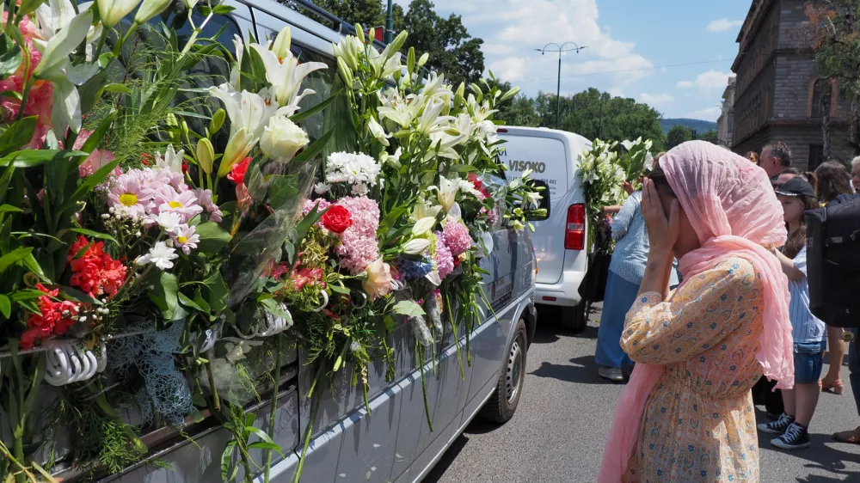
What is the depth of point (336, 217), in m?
2.158
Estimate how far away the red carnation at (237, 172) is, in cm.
169.9
